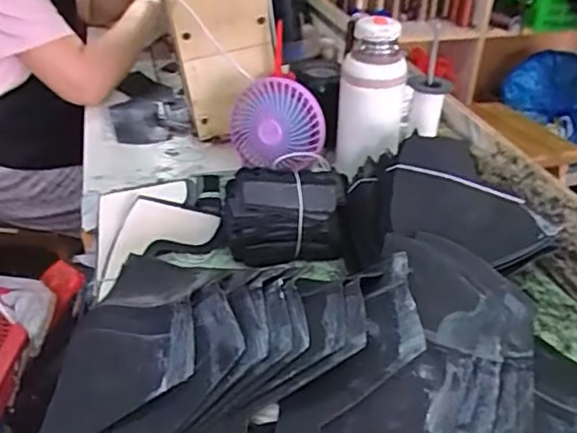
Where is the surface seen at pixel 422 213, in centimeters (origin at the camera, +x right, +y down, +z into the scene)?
(13.6, -0.3, 58.8)

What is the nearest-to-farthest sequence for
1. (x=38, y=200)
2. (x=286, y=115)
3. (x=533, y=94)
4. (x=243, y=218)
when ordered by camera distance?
(x=243, y=218) → (x=286, y=115) → (x=38, y=200) → (x=533, y=94)

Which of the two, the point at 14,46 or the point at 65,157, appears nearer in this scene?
the point at 14,46

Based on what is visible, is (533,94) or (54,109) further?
(533,94)

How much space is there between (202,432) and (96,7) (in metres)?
0.93

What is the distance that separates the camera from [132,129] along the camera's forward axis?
31.94 inches

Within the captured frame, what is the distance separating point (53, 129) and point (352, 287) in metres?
0.65

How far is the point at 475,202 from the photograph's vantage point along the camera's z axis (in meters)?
0.60

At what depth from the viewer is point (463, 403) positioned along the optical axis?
1.488ft

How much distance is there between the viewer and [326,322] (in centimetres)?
47.5

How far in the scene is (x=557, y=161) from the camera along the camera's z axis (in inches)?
53.40

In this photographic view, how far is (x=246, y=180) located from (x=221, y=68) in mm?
175

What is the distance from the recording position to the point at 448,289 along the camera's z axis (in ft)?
1.74

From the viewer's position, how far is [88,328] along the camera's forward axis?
49.2 centimetres

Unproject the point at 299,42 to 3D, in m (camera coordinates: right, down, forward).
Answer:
(0.015, -0.226, 0.748)

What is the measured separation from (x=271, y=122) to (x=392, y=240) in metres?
0.22

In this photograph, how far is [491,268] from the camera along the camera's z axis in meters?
0.55

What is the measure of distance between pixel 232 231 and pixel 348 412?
0.26 meters

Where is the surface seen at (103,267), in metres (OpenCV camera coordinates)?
(-0.201, 0.056, 0.628)

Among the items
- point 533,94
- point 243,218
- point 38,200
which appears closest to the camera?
point 243,218

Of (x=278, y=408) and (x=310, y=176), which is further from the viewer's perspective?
(x=310, y=176)

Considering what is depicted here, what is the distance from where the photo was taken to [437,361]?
1.534ft

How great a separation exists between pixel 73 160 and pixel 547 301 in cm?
75.5
